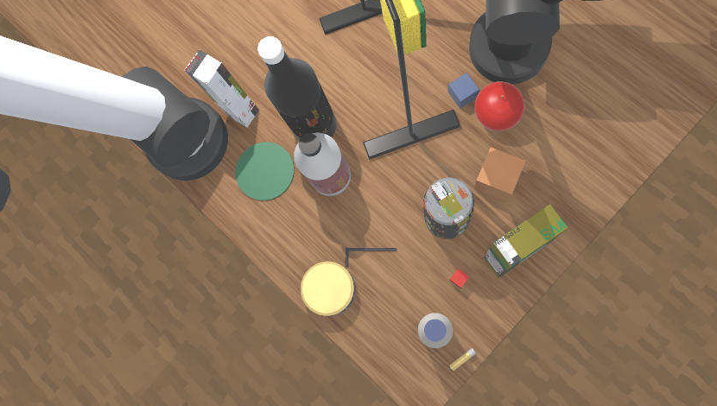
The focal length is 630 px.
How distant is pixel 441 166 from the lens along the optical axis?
103.9 cm

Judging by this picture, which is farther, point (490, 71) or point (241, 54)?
point (241, 54)

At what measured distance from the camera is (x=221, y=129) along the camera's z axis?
1.065m

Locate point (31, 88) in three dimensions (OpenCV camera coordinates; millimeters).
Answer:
(-353, -124, 680)

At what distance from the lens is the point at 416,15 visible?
2.266ft

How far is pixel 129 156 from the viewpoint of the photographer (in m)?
2.143

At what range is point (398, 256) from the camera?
1.018 metres

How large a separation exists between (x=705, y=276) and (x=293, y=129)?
4.717ft

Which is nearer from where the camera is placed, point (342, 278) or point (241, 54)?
point (342, 278)

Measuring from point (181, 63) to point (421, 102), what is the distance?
437 mm

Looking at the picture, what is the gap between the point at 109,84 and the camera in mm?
806

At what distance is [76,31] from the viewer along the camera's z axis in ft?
3.857

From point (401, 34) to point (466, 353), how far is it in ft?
1.678

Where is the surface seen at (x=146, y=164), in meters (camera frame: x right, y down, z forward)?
(-0.716, -0.130, 2.130)

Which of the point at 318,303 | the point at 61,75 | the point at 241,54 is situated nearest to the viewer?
the point at 61,75

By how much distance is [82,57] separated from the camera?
3.815 feet

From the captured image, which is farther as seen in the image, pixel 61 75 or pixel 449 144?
pixel 449 144

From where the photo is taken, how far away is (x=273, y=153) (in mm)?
1075

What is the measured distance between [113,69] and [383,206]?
56.0 cm

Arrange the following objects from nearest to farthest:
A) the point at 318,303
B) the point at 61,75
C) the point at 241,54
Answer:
the point at 61,75, the point at 318,303, the point at 241,54

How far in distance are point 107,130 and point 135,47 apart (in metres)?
0.371

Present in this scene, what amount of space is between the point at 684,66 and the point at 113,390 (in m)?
1.811

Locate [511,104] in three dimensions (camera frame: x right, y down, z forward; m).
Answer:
(0.237, -0.151, 0.975)
